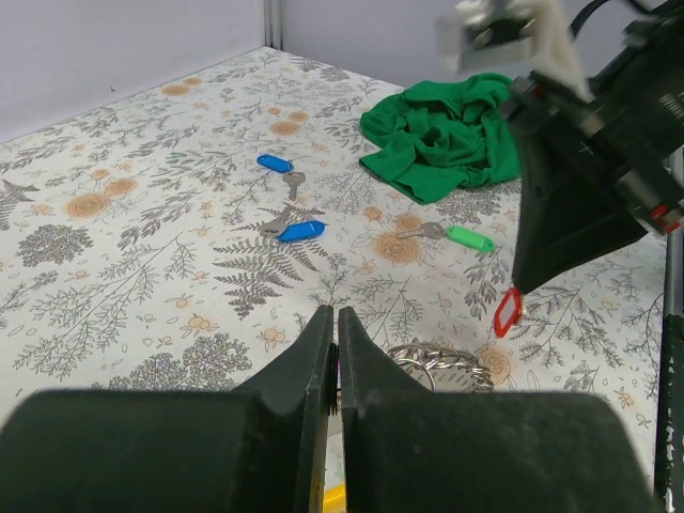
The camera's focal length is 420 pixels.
is the crumpled green cloth at (449, 134) more distant from the lens than the green-tagged key at (469, 238)
Reply YES or NO. YES
Farther one, the surface at (35, 413) or the surface at (548, 370)? surface at (548, 370)
Which is farther out, the surface at (103, 65) or the surface at (594, 390)? surface at (103, 65)
